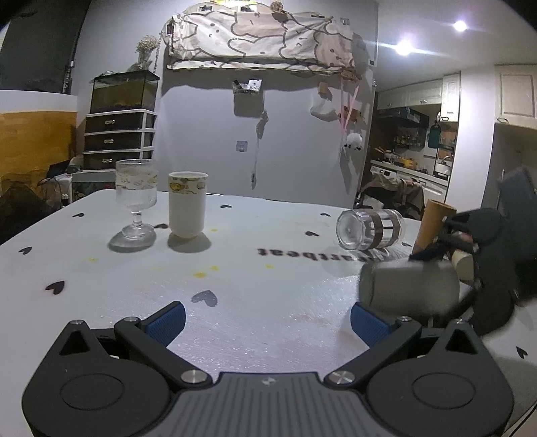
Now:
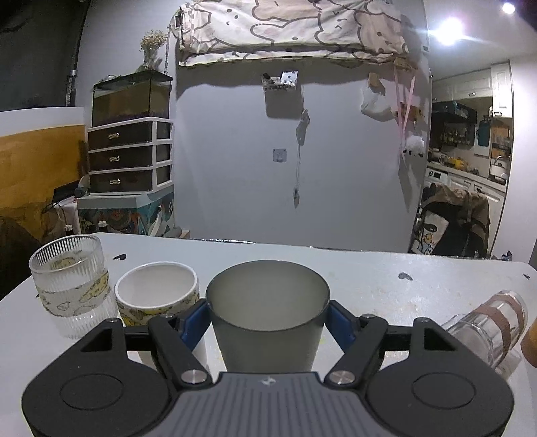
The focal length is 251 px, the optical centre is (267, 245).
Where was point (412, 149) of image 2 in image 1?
[351, 143]
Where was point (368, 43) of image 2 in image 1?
[322, 58]
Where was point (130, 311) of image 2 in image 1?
[179, 180]
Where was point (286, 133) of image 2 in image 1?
[248, 128]
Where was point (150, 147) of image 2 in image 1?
[140, 133]
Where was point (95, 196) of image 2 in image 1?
[88, 171]
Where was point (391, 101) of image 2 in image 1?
[336, 105]
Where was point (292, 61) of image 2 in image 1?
[258, 71]
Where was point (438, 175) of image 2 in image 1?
[388, 173]
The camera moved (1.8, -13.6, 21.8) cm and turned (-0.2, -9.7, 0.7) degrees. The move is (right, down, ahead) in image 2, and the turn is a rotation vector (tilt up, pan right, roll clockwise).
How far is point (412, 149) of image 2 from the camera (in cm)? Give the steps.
Same point in image 1: (351, 143)
Lens distortion: too large to triangulate
Depth by eye ≈ 85.2 cm
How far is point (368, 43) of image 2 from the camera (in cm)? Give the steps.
Same point in image 1: (322, 58)
Lens distortion: too large to triangulate
Depth by eye ≈ 68.7 cm
